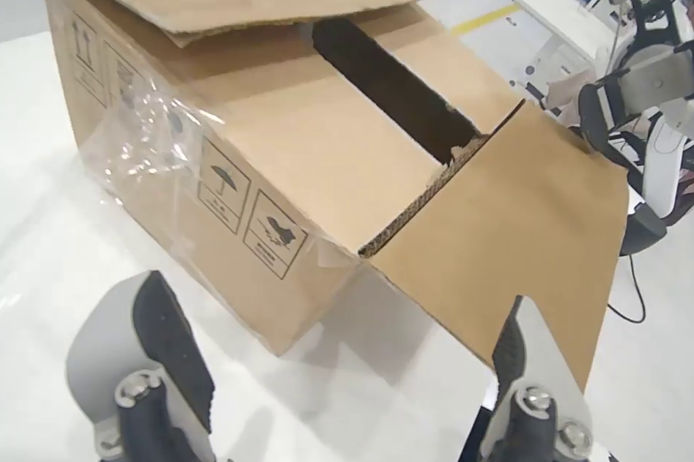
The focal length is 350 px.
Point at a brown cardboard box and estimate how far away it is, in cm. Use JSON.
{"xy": [351, 138], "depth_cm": 20.2}
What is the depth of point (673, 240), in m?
2.390
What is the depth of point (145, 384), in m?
0.081
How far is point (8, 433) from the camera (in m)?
0.203
